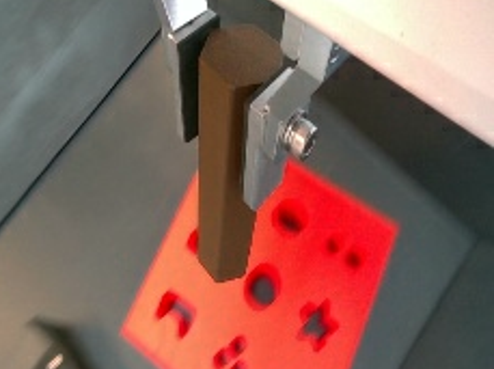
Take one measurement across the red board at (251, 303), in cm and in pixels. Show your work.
Actual size: about 23.3 cm
Edges: (155, 257), (354, 352)
Size in pixels = sqrt((354 - 155)^2 + (352 - 257)^2) = 221 px
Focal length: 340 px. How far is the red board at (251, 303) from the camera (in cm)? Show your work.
Depth = focal length * actual size / size in pixels = 340 * 23.3 / 221 = 35.8 cm
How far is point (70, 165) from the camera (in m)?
0.512
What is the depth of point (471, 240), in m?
0.405
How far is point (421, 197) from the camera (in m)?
0.426
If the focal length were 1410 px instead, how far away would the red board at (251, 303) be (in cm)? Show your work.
Depth = focal length * actual size / size in pixels = 1410 * 23.3 / 221 = 148.7 cm
